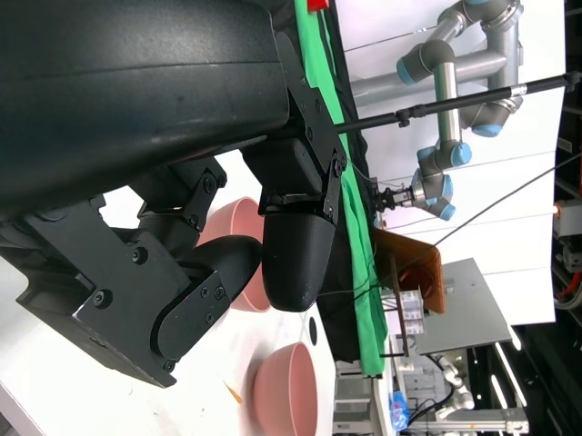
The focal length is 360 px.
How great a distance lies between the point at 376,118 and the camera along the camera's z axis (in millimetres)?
800

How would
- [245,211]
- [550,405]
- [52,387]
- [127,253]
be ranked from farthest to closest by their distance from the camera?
[550,405]
[245,211]
[52,387]
[127,253]

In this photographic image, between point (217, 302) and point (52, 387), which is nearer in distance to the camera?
point (217, 302)

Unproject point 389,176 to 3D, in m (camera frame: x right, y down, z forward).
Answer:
(0.558, -0.247, 2.151)

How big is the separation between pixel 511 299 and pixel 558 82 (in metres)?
2.049

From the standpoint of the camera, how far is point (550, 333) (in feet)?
15.560

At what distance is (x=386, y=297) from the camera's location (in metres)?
1.364

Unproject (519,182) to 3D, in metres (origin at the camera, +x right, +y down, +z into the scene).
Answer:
(1.321, -0.212, 2.112)

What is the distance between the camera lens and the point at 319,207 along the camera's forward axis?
0.144m

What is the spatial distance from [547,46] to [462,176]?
757 mm

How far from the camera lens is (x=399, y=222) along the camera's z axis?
87.03 inches

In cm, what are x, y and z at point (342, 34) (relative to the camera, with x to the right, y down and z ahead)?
(24.5, -97.0, 189.5)

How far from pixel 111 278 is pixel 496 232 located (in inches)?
98.53

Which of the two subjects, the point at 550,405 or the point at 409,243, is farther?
the point at 550,405

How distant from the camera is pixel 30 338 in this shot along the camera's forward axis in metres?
0.188

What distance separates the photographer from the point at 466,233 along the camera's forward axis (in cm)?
226.4

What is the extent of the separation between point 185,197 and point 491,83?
6.151 feet

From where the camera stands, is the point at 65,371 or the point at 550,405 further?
the point at 550,405

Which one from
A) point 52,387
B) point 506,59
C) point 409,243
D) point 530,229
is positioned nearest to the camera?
point 52,387

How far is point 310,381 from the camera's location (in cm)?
47.7

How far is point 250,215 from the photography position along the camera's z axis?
39.6cm

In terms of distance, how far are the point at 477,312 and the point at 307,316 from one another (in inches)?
42.71

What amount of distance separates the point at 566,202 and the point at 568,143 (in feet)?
2.658
